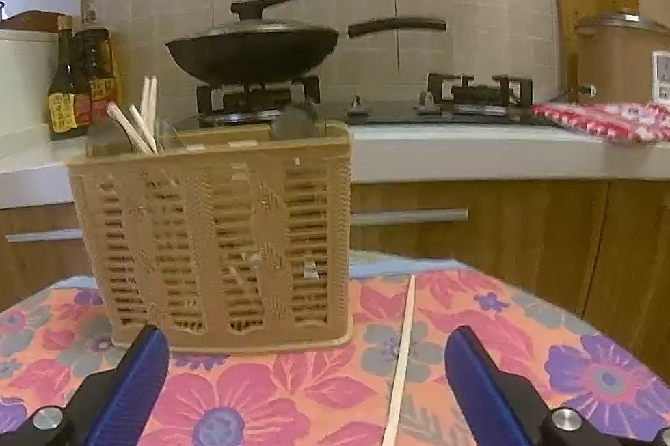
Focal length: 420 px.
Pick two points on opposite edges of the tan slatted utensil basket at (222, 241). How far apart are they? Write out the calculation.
Physical size ≈ 16.2 cm
Opposite edges: (208, 129), (216, 351)
Size in pixels = √((216 − 208)² + (351 − 129)²) = 222 px
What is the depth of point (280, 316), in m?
0.278
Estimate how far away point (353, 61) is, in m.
0.966
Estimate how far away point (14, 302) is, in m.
0.539
